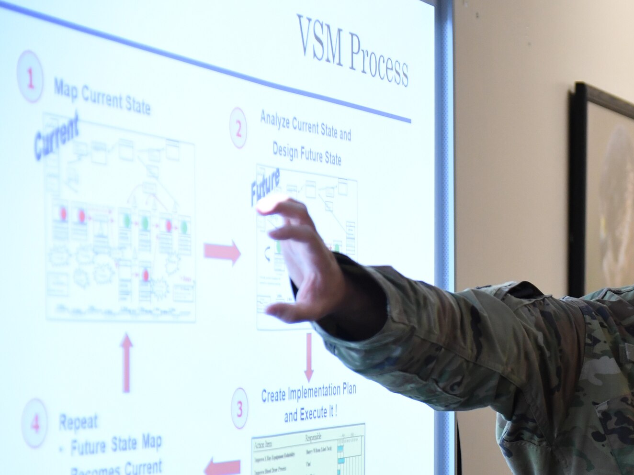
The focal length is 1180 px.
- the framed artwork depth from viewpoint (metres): 2.24
